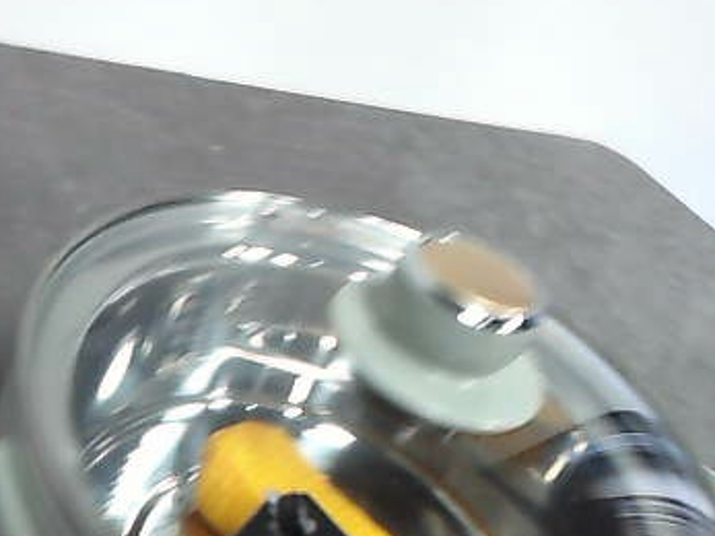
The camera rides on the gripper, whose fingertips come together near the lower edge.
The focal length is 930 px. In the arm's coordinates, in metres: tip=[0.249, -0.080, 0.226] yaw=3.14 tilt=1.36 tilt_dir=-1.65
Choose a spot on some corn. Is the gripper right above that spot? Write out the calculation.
Corn: pixel (254, 471)
Spot straight below the gripper: below the image
Offset right in the image ≈ 0.031 m
Offset up in the image ≈ 0.160 m
Image right, in the arm's axes = (cos(yaw), sin(yaw)) = (cos(3.14), sin(3.14)) = (-1.000, 0.002)
Image up, in the arm's axes = (-sin(yaw), cos(yaw)) = (-0.002, -1.000)
Move = offset right * image right + offset up * image up = 0.031 * (-1.000, 0.002) + 0.160 * (-0.002, -1.000) = (-0.031, -0.160) m
Goal = tip + move = (0.249, -0.080) + (-0.031, -0.160) = (0.218, -0.240) m
Distance to move = sqrt((-0.031)^2 + (-0.160)^2) = 0.163 m
Lined up (within 0.02 m)? 0.163 >= 0.02, so no
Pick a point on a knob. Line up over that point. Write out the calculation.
Knob: pixel (450, 326)
Spot straight below the gripper: below the image
Offset right in the image ≈ 0.057 m
Offset up in the image ≈ 0.122 m
Image right, in the arm's axes = (cos(yaw), sin(yaw)) = (cos(3.14), sin(3.14)) = (-1.000, 0.002)
Image up, in the arm's axes = (-sin(yaw), cos(yaw)) = (-0.002, -1.000)
Move = offset right * image right + offset up * image up = 0.057 * (-1.000, 0.002) + 0.122 * (-0.002, -1.000) = (-0.057, -0.122) m
Goal = tip + move = (0.249, -0.080) + (-0.057, -0.122) = (0.192, -0.202) m
Distance to move = sqrt((-0.057)^2 + (-0.122)^2) = 0.135 m
Lined up before the move (within 0.02 m)? 0.135 >= 0.02, so no
